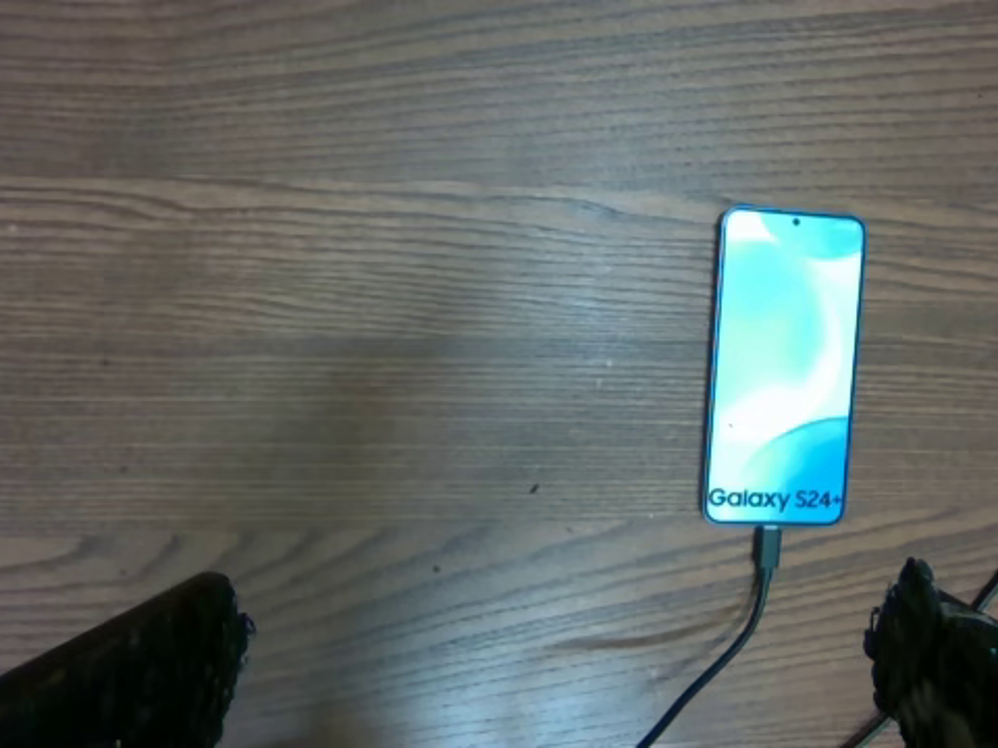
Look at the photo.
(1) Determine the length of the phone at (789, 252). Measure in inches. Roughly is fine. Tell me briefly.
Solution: Taking its longest dimension, the phone at (789, 252) measures about 6 inches.
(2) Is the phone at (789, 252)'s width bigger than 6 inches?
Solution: no
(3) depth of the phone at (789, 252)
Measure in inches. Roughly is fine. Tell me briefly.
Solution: The estimated depth of the phone at (789, 252) from the camera is 13 inches.
